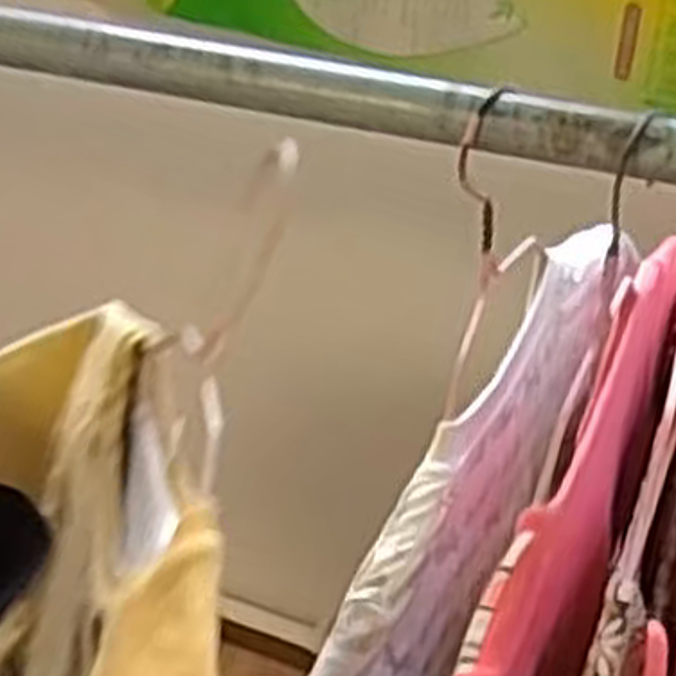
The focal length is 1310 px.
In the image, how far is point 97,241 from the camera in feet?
5.814

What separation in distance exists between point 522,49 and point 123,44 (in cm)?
39.1

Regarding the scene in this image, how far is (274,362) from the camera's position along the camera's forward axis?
0.882 m

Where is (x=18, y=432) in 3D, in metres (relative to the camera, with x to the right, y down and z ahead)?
(-0.179, 0.053, 0.741)

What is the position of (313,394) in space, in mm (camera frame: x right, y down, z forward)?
(-16, 38, 885)

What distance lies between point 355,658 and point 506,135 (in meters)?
0.219

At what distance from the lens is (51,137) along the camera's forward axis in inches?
68.33

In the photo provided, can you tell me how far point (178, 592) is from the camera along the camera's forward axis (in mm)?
427

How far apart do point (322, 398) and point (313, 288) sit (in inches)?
2.94

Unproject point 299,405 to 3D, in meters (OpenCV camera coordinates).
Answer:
(-0.026, 0.045, 0.888)

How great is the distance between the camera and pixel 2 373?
2.405 ft

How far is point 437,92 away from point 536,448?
0.228 metres

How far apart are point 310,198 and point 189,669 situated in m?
0.500

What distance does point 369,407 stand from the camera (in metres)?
0.884

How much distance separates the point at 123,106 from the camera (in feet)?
5.709

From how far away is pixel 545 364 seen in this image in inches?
25.72

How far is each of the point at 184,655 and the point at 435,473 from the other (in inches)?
6.80

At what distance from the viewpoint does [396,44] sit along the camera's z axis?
0.904 metres
